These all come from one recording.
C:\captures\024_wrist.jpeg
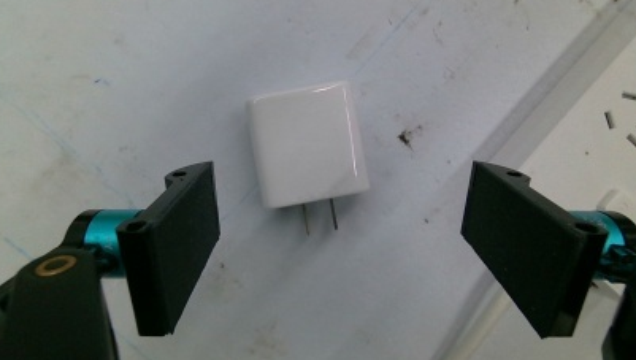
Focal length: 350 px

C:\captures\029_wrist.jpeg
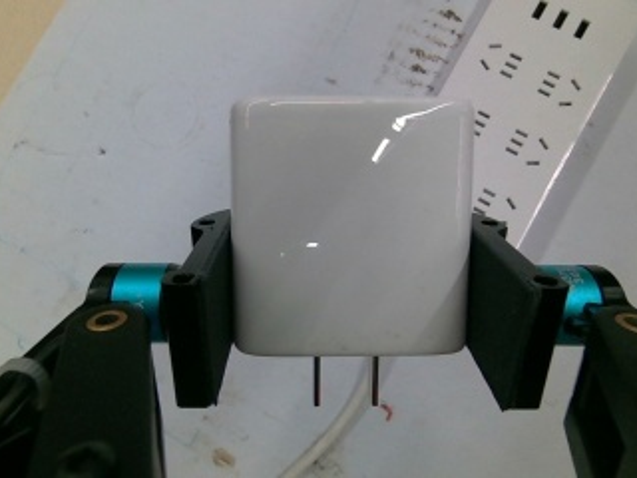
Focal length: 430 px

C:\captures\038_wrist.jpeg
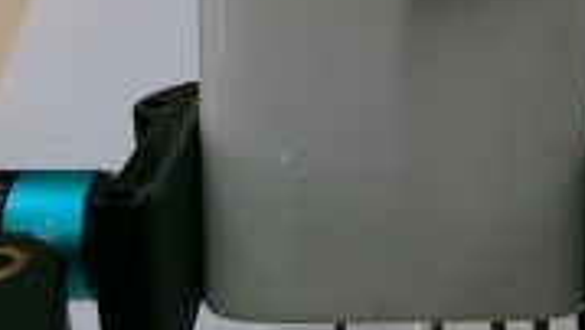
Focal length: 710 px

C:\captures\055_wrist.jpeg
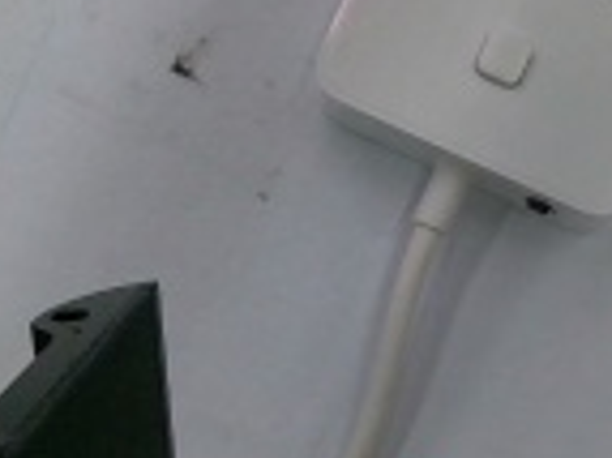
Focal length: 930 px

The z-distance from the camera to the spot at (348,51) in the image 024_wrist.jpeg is 17.2 centimetres.
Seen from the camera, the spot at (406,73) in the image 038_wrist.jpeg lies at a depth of 8.8 centimetres.
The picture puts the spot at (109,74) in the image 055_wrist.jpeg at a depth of 27.8 centimetres.
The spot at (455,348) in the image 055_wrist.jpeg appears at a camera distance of 25.6 centimetres.
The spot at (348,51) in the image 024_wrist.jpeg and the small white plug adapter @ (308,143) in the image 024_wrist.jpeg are 6.0 centimetres apart.
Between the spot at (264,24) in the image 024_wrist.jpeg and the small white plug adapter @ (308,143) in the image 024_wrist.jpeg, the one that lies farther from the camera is the spot at (264,24) in the image 024_wrist.jpeg.
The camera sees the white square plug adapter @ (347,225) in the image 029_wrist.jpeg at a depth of 9.1 centimetres.
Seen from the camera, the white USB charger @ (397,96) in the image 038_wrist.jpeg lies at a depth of 8.9 centimetres.
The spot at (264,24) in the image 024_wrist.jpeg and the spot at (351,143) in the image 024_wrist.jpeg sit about 7.9 centimetres from each other.
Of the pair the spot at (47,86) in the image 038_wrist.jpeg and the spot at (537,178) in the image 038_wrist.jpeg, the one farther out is the spot at (47,86) in the image 038_wrist.jpeg.
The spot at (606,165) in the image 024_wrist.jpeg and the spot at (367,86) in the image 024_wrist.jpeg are 11.0 centimetres apart.
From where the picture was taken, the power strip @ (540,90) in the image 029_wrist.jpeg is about 26.9 centimetres away.
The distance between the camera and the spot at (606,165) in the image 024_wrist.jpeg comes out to 14.9 centimetres.
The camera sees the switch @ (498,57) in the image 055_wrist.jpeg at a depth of 23.3 centimetres.
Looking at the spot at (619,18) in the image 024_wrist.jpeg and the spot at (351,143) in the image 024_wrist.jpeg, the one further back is the spot at (619,18) in the image 024_wrist.jpeg.
